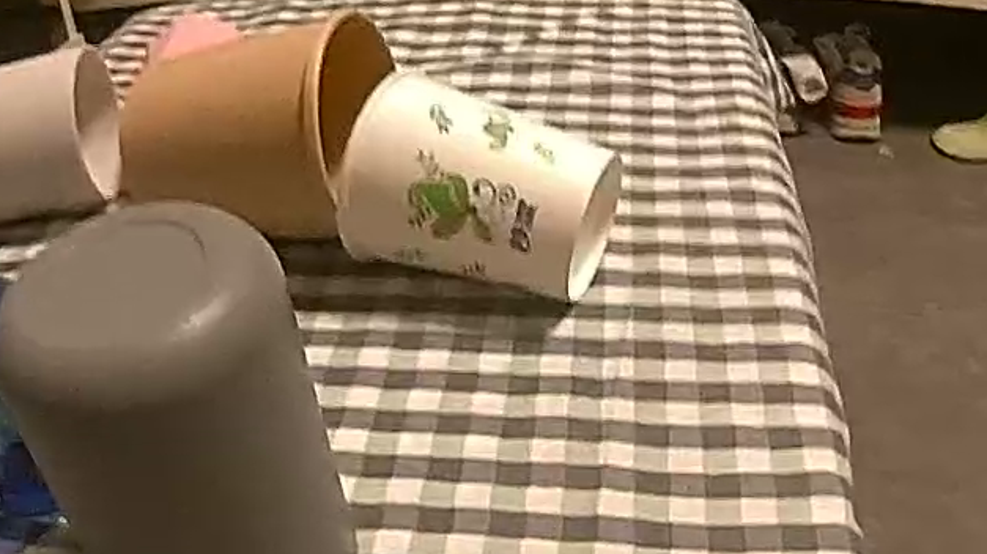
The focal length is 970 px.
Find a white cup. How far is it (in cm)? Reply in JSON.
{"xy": [463, 186], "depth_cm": 31.0}
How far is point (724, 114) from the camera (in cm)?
43.7
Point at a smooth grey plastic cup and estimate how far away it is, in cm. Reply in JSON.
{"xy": [156, 392], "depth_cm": 18.0}
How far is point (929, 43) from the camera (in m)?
1.556
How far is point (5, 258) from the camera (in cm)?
38.5
